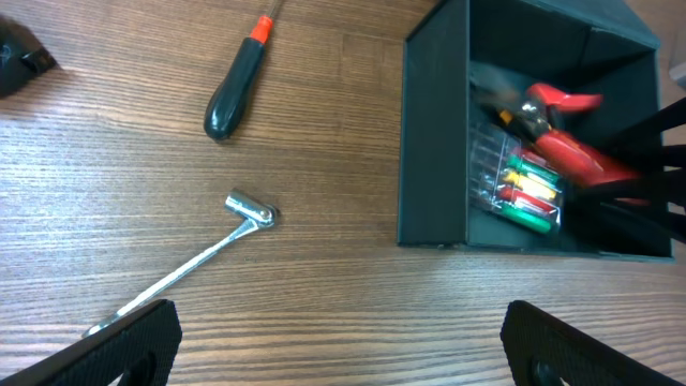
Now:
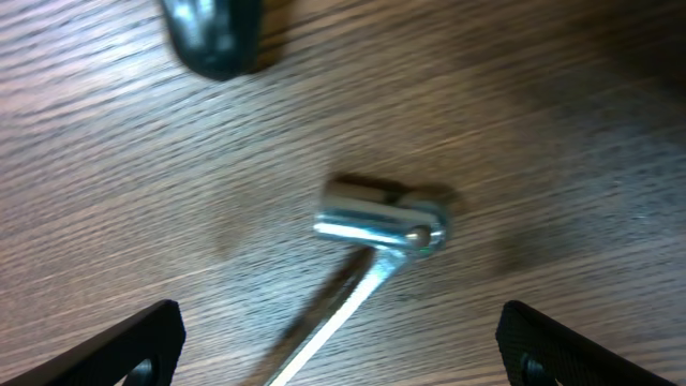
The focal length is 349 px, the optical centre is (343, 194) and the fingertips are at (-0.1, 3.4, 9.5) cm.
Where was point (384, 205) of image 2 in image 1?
[254, 202]
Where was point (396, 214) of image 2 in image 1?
[257, 205]
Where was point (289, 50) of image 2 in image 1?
[238, 142]
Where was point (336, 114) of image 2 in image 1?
[246, 169]
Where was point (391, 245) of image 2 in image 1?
[253, 217]
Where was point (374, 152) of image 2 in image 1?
[255, 187]
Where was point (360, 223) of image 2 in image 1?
[243, 205]
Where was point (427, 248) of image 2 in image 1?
[266, 220]
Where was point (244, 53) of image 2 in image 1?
[226, 132]
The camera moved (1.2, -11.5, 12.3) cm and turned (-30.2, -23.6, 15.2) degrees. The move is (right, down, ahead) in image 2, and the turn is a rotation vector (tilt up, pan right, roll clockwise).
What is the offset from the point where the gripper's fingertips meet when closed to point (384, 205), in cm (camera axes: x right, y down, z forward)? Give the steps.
Same point in image 1: (254, 202)
Lens distortion: small
With the camera's turn undone = (254, 202) rotated by (30.2, 23.6, -15.2) degrees = (379, 9)
Parallax in y = 9 - 205 = -196 px
Pixels from centre = 9 - 194 = -185 px
Depth = (focal length * move down - pixels from centre * move ahead) / parallax = (349 * (-11.5) - (-185) * 12.3) / (-196) = (-4013.5 - (-2275.5)) / (-196) = -1738 / (-196) = 8.9 cm
Right of the camera = (x - centre x) * depth / focal length = (384 - 343) * 8.9 / 349 = 1.0 cm
Down from the camera = (y - centre y) * depth / focal length = (205 - 194) * 8.9 / 349 = 0.3 cm
From the fingertips = (right, down, depth) - fingertips = (1.0, 0.3, 8.9) - (-0.1, 3.4, 9.5) = (1.1, -3.1, -0.6) cm
Between the fingers? no
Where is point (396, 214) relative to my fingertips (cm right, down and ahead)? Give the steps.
Same point in image 1: (257, 205)
Lens distortion: small
With the camera's turn undone = (257, 205) rotated by (30.2, 23.6, -15.2) degrees = (383, 12)
Parallax in y = 12 - 214 = -202 px
Pixels from centre = 12 - 194 = -182 px
Depth = (focal length * move down - pixels from centre * move ahead) / parallax = (349 * (-11.5) - (-182) * 12.3) / (-202) = (-4013.5 - (-2238.6)) / (-202) = -1774.9 / (-202) = 8.8 cm
Right of the camera = (x - centre x) * depth / focal length = (396 - 343) * 8.8 / 349 = 1.3 cm
Down from the camera = (y - centre y) * depth / focal length = (214 - 194) * 8.8 / 349 = 0.5 cm
From the fingertips = (right, down, depth) - fingertips = (1.3, 0.5, 8.8) - (-0.1, 3.4, 9.5) = (1.4, -2.9, -0.7) cm
Between the fingers? no
